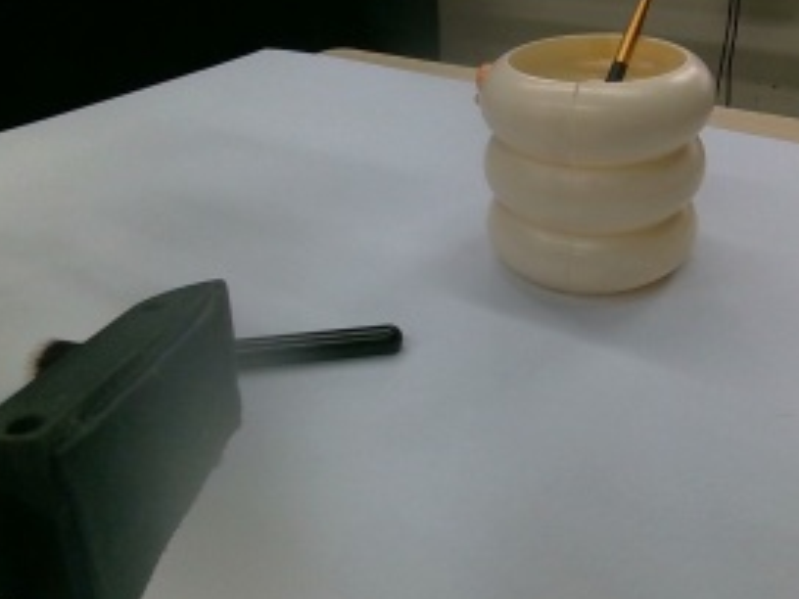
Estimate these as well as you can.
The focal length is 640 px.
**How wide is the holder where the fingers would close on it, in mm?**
95 millimeters

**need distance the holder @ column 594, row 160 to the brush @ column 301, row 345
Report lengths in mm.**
143 millimeters

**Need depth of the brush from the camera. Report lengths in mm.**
266 millimeters

